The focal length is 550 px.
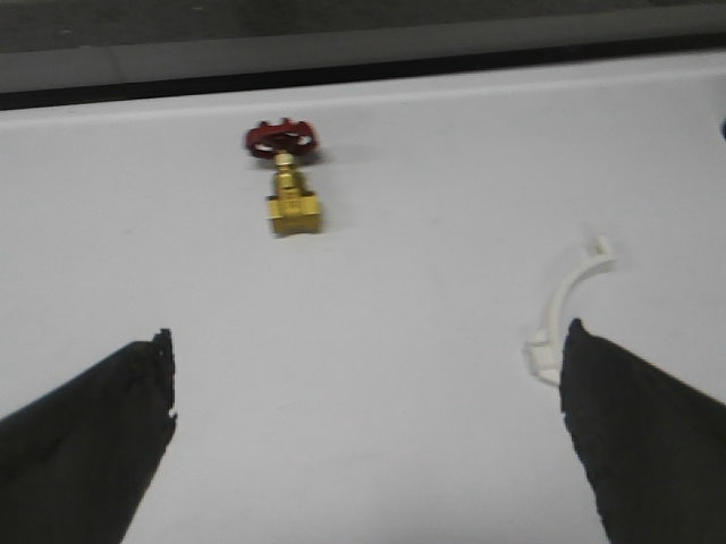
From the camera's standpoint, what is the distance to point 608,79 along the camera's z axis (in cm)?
46.4

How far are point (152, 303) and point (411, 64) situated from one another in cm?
27.0

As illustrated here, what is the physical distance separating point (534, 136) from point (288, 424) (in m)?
0.281

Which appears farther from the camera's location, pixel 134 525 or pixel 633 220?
pixel 633 220

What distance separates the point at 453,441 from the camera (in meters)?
0.328

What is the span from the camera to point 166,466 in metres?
0.317

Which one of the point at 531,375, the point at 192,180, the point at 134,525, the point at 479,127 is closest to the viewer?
the point at 134,525

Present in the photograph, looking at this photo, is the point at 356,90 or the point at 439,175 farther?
the point at 356,90

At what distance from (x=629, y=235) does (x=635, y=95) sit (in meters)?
0.134

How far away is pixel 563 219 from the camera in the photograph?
40.1 centimetres

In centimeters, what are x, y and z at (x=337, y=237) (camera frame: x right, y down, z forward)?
(-1.9, -0.7, 38.8)

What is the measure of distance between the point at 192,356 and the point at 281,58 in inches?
9.05

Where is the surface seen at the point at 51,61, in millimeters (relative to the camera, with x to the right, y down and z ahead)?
(-221, -131, 397)

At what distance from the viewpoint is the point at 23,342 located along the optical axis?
0.344 meters

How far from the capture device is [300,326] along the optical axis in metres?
0.357

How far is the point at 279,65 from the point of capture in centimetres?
43.2

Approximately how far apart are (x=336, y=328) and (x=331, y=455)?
7.6cm

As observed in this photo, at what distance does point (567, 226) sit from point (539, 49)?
157mm

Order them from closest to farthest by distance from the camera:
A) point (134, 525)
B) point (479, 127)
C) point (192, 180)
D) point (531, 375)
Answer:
1. point (134, 525)
2. point (531, 375)
3. point (192, 180)
4. point (479, 127)

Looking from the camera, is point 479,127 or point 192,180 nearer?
point 192,180

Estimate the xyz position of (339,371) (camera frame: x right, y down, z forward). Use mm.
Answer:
(-15, 77, 345)

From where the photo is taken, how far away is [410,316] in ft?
1.191

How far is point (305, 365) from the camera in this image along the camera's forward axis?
1.135ft
